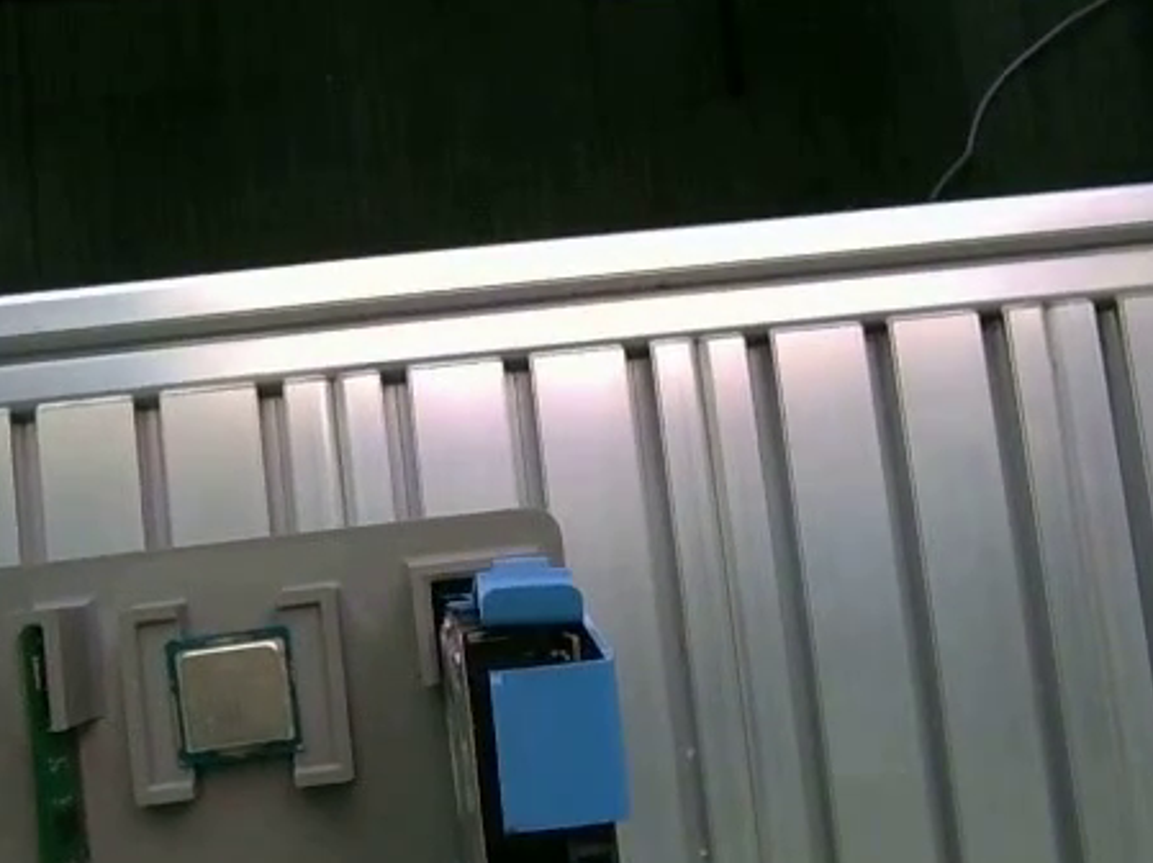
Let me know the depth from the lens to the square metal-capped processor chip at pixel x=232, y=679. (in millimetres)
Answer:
297mm
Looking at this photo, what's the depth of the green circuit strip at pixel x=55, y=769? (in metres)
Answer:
0.291m
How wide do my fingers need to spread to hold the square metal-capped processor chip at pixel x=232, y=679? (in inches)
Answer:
1.3in
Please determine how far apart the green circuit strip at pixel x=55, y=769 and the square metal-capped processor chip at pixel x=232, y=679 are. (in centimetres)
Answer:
5.6cm
